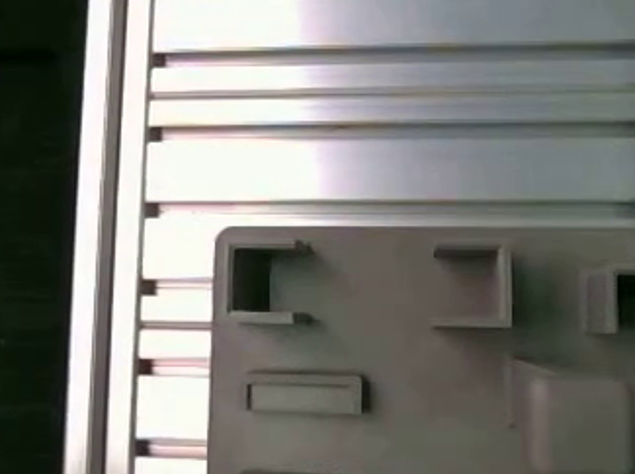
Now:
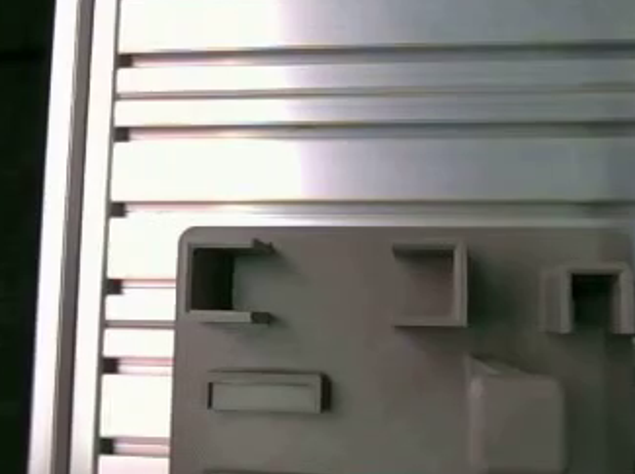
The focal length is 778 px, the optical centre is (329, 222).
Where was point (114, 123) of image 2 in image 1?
[148, 123]
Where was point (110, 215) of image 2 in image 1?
[144, 215]
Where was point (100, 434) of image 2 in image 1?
[136, 435]
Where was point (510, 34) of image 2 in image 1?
[548, 33]
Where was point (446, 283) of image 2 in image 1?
[489, 284]
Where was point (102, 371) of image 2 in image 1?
[137, 372]
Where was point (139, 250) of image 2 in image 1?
[174, 250]
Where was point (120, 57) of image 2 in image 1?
[154, 56]
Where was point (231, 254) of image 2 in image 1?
[269, 255]
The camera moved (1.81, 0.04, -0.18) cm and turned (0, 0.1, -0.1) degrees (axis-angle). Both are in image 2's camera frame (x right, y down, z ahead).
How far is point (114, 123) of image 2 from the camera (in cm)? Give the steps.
Match in image 1: (148, 123)
Lens distortion: small
Corrected for the turn = (148, 123) rotated by (0, -0.1, 0.1) degrees = (147, 123)
Parallax in x = 147 - 114 = 33 px
Pixels from centre = 147 - 329 = -182 px
Depth = (focal length * move right - pixels from centre * move ahead) / parallax = (778 * 1.81 - (-182) * (-0.18)) / 33 = (1408.18 - 32.76) / 33 = 1375.42 / 33 = 41.7 cm
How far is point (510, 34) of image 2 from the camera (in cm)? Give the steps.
Match in image 1: (548, 33)
Lens distortion: small
Corrected for the turn = (548, 33) rotated by (0, -0.1, 0.1) degrees = (547, 33)
Parallax in x = 547 - 510 = 37 px
Pixels from centre = 547 - 329 = 218 px
Depth = (focal length * move right - pixels from centre * move ahead) / parallax = (778 * 1.81 - 218 * (-0.18)) / 37 = (1408.18 - (-39.24)) / 37 = 1447.42 / 37 = 39.1 cm
